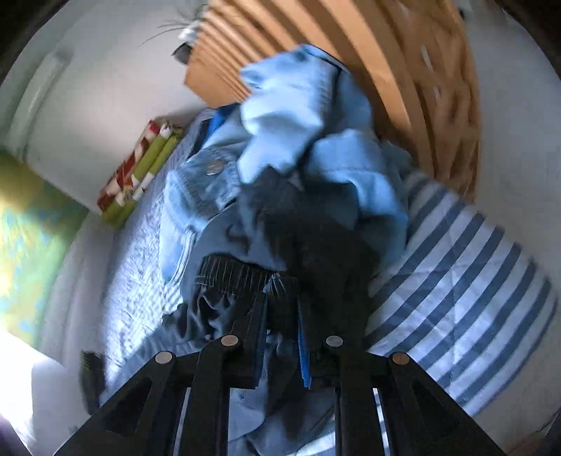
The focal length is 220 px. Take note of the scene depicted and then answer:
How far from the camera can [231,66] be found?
323 mm

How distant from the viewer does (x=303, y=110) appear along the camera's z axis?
144 mm

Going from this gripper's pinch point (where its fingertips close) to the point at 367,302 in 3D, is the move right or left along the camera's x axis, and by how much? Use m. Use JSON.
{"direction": "right", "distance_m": 0.060}

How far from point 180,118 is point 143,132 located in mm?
308

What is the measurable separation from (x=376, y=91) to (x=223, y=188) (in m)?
0.161

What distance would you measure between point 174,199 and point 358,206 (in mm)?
167

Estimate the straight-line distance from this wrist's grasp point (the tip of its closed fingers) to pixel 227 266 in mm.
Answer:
40

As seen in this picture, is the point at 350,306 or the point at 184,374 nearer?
the point at 184,374

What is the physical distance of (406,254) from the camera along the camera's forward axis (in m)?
0.145

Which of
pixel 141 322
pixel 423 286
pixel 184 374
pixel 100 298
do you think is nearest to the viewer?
pixel 184 374

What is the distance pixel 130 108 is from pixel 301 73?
1730 mm

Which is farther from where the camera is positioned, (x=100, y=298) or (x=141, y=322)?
(x=100, y=298)

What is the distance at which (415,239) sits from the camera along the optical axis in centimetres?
14.4

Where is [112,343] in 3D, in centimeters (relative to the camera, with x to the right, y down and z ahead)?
(-61.8, 37.0, 56.4)

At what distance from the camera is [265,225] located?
12.9cm

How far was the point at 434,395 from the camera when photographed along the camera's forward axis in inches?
1.60

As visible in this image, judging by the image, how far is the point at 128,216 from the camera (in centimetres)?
128.0

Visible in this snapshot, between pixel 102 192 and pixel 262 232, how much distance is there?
164.0cm

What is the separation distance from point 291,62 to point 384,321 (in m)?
0.231

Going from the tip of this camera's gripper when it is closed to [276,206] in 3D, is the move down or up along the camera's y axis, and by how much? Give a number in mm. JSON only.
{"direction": "up", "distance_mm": 59}

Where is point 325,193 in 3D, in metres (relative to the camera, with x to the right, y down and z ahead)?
(0.031, -0.033, 0.144)

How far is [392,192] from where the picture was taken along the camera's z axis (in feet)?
0.421

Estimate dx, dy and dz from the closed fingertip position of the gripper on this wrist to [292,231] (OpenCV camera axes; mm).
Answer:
(6, -43, 1)

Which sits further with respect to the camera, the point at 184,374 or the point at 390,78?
the point at 390,78

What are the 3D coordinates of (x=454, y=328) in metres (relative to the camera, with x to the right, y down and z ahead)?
(0.114, 0.056, 0.102)

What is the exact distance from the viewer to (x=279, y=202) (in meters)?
0.137

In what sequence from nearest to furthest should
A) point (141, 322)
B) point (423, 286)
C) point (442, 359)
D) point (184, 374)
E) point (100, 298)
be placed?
point (184, 374)
point (442, 359)
point (423, 286)
point (141, 322)
point (100, 298)
